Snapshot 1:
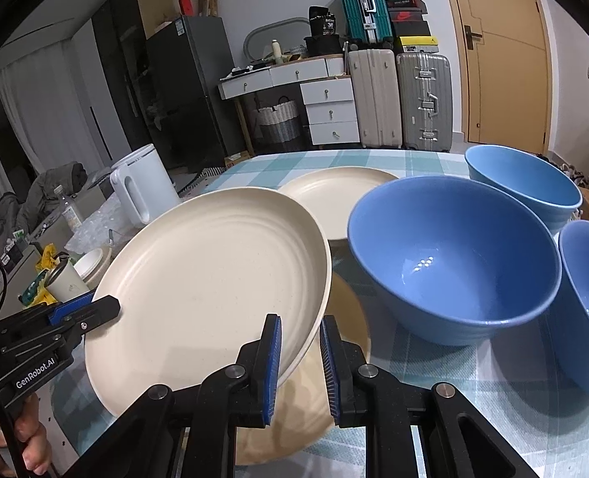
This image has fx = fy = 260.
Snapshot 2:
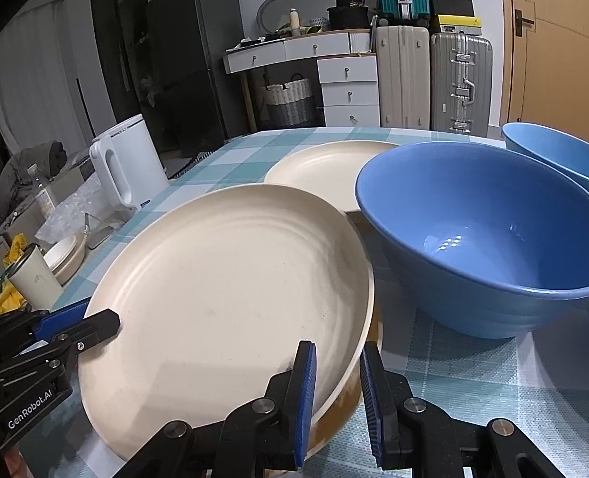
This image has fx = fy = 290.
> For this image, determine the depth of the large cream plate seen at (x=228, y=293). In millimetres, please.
Roughly 202 millimeters.
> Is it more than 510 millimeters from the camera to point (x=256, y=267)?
No
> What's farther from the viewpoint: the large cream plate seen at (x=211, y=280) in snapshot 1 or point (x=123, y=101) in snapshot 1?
point (x=123, y=101) in snapshot 1
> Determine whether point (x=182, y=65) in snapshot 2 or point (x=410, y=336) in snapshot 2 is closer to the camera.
That's point (x=410, y=336) in snapshot 2.
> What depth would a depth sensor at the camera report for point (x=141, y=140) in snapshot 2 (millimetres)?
552 millimeters, roughly.
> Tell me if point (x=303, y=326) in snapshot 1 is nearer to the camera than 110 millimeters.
No
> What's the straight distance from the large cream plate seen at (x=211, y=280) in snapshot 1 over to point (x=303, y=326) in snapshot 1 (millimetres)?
About 88 millimeters apart.
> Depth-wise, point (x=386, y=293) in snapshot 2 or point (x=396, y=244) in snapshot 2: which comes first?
Point (x=396, y=244) in snapshot 2, I think.
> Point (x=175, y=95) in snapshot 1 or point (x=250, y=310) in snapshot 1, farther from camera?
My answer is point (x=175, y=95) in snapshot 1.
